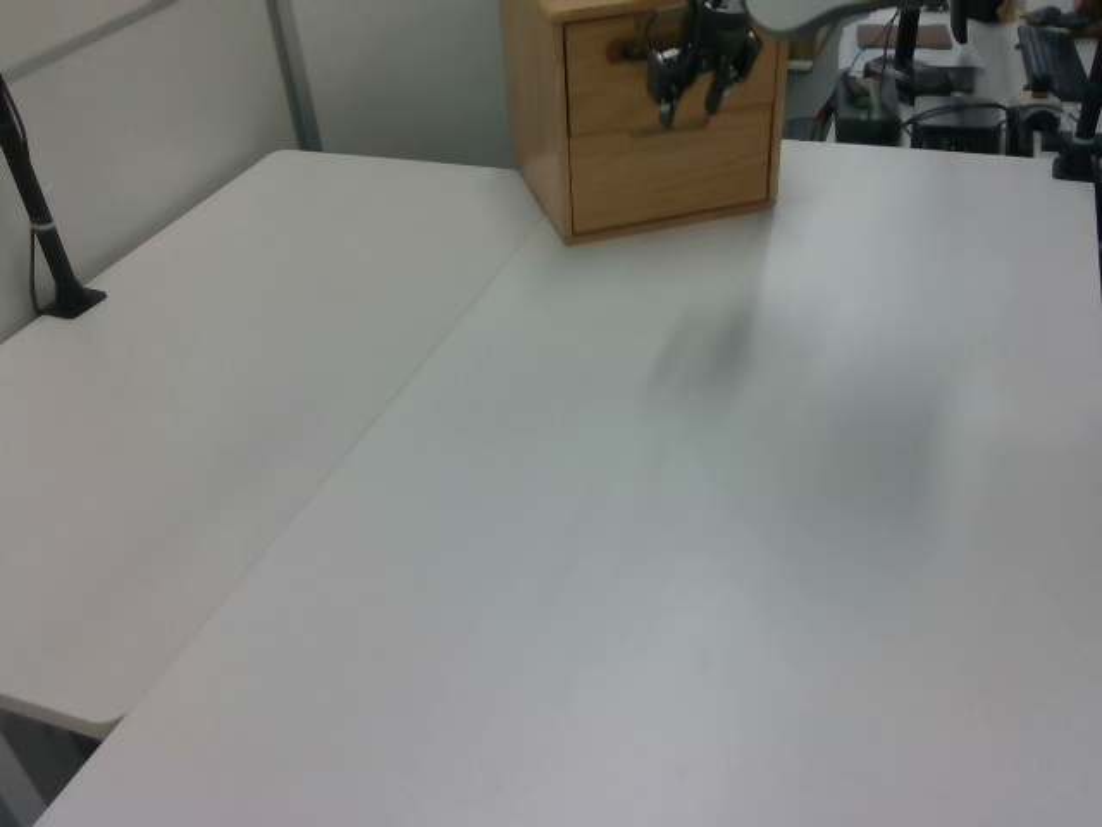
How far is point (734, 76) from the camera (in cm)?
125.9
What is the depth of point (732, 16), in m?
1.136
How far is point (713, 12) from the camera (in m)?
1.135
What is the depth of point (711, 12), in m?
1.135
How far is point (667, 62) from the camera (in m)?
1.184
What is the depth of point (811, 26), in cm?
98.6
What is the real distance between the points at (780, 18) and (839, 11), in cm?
5.3
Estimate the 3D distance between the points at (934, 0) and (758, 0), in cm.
15.6
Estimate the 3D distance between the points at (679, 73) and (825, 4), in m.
0.289
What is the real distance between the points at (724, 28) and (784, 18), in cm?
16.9
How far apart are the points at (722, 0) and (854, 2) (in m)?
0.189
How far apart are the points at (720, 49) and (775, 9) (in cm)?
18.8
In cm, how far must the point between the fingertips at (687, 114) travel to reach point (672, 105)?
5.0
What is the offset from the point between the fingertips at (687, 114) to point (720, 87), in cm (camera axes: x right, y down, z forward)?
3.6, -2.6, -2.7
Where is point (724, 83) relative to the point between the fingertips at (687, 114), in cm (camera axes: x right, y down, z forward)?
3.8, -2.6, -3.8
